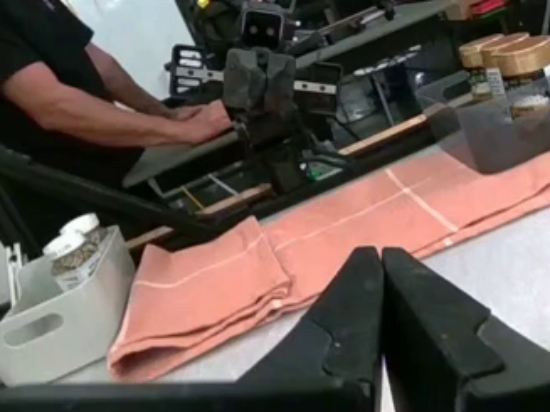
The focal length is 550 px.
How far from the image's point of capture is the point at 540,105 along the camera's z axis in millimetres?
547

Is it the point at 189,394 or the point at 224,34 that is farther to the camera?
the point at 224,34

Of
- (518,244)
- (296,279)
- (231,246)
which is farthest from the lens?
(231,246)

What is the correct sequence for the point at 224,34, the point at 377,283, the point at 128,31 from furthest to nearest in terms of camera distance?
the point at 128,31 > the point at 224,34 > the point at 377,283

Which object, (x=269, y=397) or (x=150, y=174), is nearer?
(x=269, y=397)

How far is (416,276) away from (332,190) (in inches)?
26.54

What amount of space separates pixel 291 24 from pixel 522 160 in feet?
0.976

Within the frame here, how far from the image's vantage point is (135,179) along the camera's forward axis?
1.197m

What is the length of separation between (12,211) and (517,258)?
0.634m

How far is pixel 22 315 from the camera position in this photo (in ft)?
1.765

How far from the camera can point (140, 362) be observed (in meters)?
0.519

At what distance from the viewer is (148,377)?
1.643 feet

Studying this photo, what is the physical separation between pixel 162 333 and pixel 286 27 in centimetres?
34.9

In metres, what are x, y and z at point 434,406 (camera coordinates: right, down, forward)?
(0.020, 0.025, 0.068)

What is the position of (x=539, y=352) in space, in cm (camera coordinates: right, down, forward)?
(3.1, 1.7, 6.3)

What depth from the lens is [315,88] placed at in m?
0.606

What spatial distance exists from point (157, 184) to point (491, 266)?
0.858 m

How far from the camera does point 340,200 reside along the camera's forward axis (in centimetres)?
69.2

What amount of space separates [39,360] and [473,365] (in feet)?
1.870

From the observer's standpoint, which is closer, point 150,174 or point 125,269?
point 125,269

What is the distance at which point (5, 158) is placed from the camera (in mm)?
741

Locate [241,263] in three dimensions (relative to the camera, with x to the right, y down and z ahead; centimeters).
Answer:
(-3.7, 6.5, 64.4)

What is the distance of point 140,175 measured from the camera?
1.198 meters
